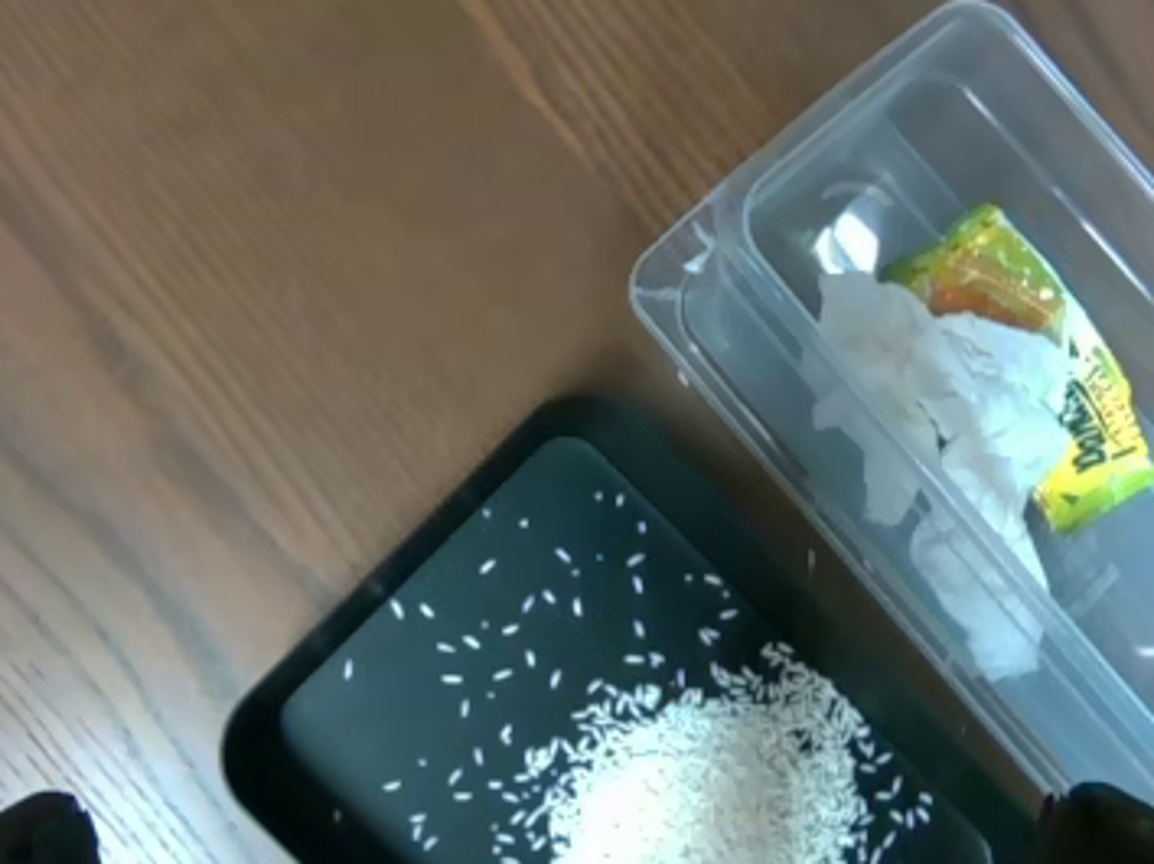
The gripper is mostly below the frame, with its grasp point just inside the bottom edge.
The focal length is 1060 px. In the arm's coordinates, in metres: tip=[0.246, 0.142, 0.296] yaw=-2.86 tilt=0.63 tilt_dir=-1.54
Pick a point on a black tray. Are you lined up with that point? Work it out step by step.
Black tray: at (588, 487)
Spot straight below the gripper: (409, 682)
Gap right in the image ≈ 0.066 m
Gap up in the image ≈ 0.075 m
Image right, in the arm's axes = (cos(yaw), sin(yaw)) = (cos(-2.86), sin(-2.86)) = (-0.961, -0.278)
Image up, in the arm's axes = (-sin(yaw), cos(yaw)) = (0.278, -0.961)
Move = gap right × image right + gap up × image up = 0.066 × (-0.961, -0.278) + 0.075 × (0.278, -0.961) = (-0.043, -0.090) m
Target = tip + move = (0.246, 0.142) + (-0.043, -0.090) = (0.203, 0.052) m
Distance to move = √((-0.043)² + (-0.090)²) = 0.100 m
Lined up (within 0.02 m)? 0.100 ≥ 0.02, so no
